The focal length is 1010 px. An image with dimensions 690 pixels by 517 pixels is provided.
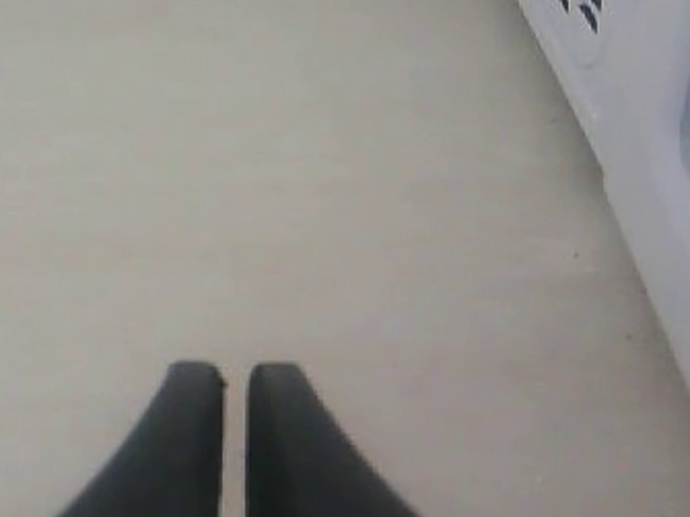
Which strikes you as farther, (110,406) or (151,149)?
(151,149)

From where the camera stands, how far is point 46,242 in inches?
15.85

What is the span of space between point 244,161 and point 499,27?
172 millimetres

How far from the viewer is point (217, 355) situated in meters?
0.354

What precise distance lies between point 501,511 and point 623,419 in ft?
0.181

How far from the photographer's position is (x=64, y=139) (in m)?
0.459

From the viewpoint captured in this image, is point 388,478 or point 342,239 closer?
point 388,478

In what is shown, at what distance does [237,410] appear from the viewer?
0.358ft

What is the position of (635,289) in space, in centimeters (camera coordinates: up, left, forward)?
(-1.1, -10.4, 38.0)

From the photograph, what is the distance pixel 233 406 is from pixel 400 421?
0.752 feet

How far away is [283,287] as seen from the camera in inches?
15.04

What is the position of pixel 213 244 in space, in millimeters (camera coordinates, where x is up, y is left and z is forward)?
(6, 52, 401)

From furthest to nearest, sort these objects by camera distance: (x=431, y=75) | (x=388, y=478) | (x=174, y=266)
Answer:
1. (x=431, y=75)
2. (x=174, y=266)
3. (x=388, y=478)

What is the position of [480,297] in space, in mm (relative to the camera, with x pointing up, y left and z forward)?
(-14, -49, 377)

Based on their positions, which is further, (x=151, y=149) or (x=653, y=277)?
(x=151, y=149)

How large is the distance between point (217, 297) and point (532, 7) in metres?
0.224

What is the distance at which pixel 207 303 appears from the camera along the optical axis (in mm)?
375

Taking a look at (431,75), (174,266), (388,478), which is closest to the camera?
(388,478)

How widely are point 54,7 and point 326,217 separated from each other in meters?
0.251

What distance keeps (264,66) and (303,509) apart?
1.443 feet

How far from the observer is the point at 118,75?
0.502 meters

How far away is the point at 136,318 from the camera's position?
0.369 metres

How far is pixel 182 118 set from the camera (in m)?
0.471
